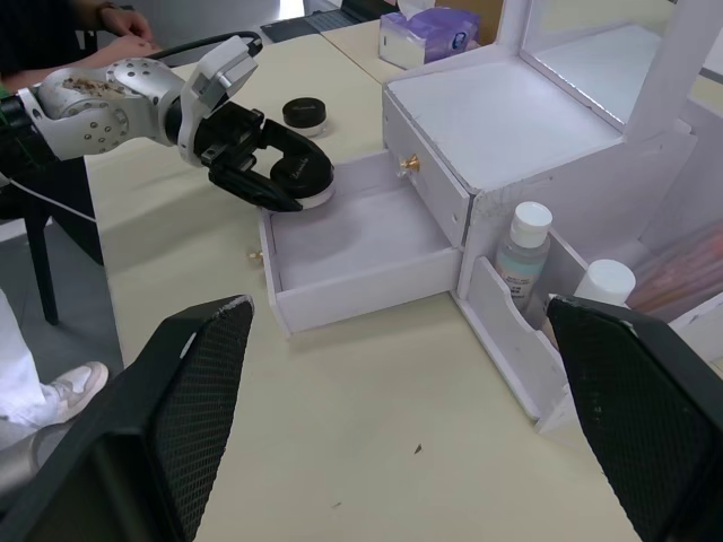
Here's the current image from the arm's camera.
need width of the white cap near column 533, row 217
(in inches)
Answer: Probably around 0.8 inches.
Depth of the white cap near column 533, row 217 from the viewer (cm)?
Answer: About 26.5 centimetres from the camera.
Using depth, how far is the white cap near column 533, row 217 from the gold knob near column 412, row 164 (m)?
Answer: Just about 0.110 metres.
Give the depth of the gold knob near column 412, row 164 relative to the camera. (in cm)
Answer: The depth is 34.1 centimetres.
